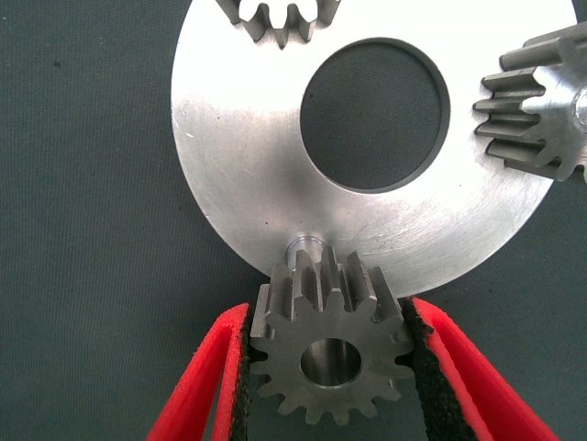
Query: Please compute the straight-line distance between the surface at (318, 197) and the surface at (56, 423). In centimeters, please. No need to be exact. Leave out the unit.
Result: 16
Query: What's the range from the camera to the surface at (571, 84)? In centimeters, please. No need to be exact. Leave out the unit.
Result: 9
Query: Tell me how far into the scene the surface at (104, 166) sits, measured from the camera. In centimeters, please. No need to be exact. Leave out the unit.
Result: 13
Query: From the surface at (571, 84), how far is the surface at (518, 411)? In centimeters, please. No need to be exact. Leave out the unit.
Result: 8
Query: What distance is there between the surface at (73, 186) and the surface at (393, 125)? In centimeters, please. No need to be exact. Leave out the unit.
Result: 12
